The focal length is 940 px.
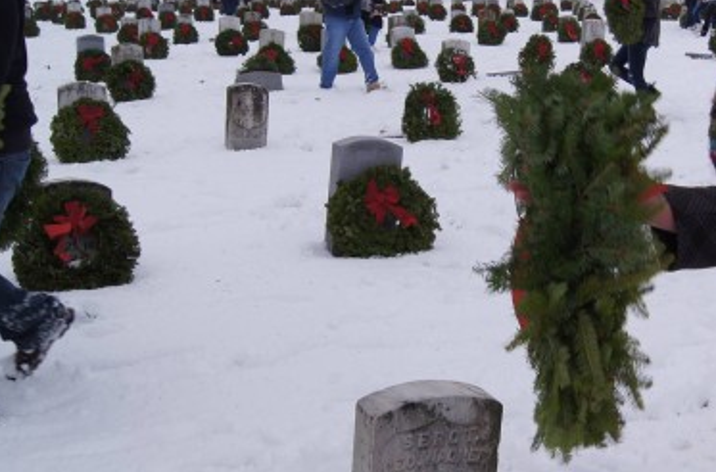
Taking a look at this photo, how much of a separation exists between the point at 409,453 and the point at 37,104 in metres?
12.5

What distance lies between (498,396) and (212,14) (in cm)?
2292

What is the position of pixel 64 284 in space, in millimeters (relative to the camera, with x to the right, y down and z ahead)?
(-1765, 288, 5929)

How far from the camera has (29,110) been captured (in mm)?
4016

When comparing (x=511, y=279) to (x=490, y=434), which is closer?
(x=511, y=279)

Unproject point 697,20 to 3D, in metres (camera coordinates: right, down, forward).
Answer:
(8.08, -5.13, 21.45)

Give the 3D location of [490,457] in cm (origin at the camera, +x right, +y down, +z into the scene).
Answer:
(43, 72, 309)

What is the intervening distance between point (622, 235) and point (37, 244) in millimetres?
4865

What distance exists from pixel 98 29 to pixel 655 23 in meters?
15.2

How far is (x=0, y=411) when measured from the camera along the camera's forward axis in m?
4.38

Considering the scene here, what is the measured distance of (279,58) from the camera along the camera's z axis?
15.1 metres

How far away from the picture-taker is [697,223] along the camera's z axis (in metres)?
2.08

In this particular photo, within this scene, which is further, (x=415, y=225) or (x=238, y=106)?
(x=238, y=106)

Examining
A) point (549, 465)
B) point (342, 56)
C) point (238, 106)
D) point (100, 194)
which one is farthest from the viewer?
point (342, 56)

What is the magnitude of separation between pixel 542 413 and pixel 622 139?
1.87 feet

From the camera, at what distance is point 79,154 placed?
9.88 meters

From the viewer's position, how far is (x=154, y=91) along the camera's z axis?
46.8ft

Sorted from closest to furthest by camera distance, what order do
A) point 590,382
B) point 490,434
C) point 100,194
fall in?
point 590,382
point 490,434
point 100,194

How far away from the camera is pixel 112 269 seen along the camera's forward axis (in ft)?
19.7

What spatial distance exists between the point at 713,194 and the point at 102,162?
854 centimetres

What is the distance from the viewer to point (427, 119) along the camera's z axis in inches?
401

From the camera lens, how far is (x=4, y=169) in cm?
393

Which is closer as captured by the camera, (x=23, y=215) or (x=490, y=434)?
(x=490, y=434)
